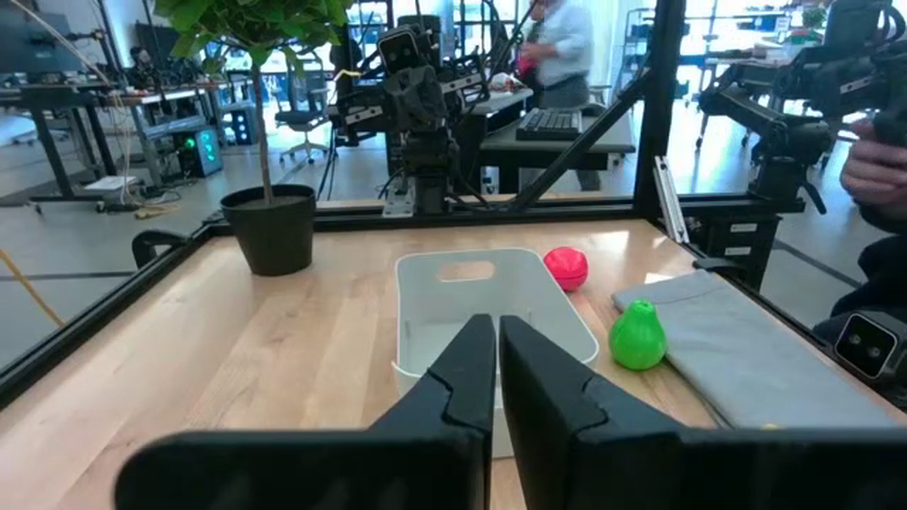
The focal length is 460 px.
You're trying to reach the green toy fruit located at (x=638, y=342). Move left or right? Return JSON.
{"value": "right"}
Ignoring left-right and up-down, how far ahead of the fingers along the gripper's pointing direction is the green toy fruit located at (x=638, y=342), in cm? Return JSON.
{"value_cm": 24.4}
